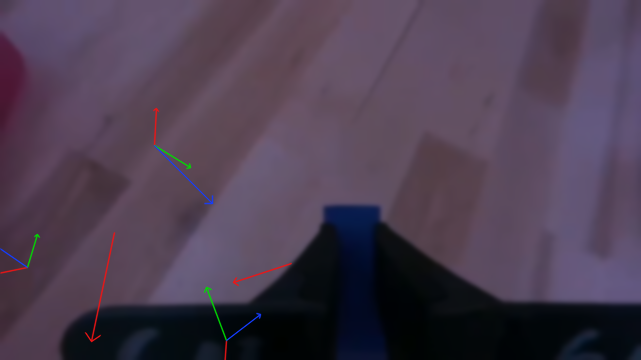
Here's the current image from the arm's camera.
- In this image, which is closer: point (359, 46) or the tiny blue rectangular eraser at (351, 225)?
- the tiny blue rectangular eraser at (351, 225)
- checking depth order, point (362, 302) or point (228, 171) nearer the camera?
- point (362, 302)
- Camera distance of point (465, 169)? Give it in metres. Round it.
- 0.20 metres
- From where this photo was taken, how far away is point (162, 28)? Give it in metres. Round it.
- 0.21 metres
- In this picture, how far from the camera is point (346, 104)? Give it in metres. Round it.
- 0.21 metres
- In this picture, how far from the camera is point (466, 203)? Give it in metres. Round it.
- 0.19 metres
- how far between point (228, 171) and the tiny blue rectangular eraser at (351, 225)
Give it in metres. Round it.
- 0.10 metres
